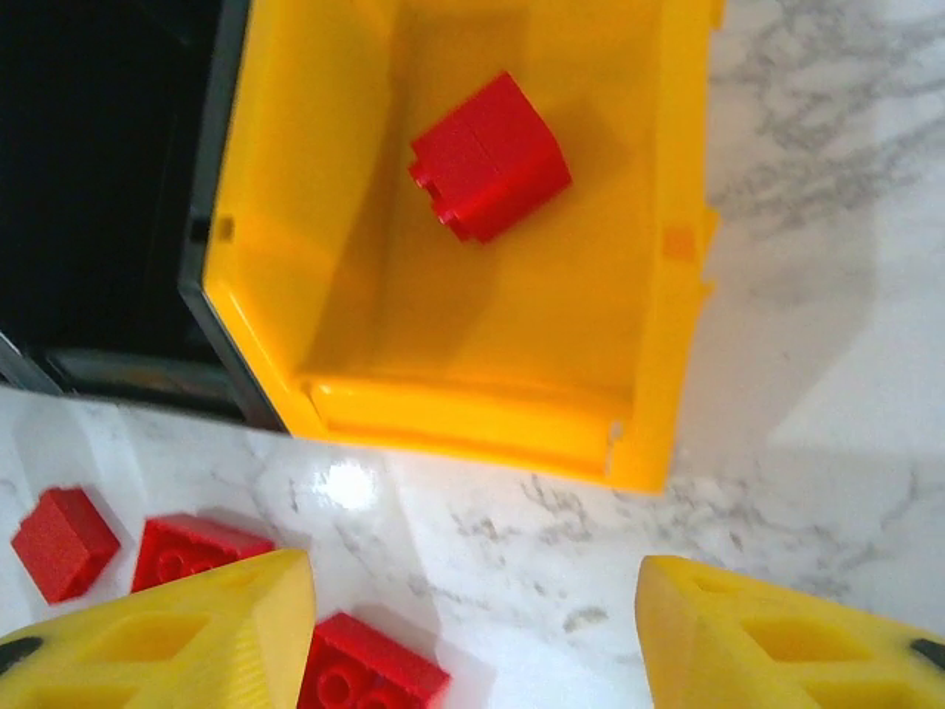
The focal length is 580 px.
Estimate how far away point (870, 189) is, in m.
0.176
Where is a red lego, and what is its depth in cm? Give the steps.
Position in the image: (490, 163)
Endpoints: (432, 204), (544, 122)
Apparent size = √((544 − 432)² + (204 − 122)²) = 139 px
True size ≈ 4.3 cm
Depth = focal length × true size ÷ apparent size = 580 × 4.3 ÷ 139 = 17.9 cm
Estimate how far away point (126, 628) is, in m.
0.069
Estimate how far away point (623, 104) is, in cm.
20.0
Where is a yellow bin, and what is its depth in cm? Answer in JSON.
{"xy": [533, 347], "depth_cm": 20.0}
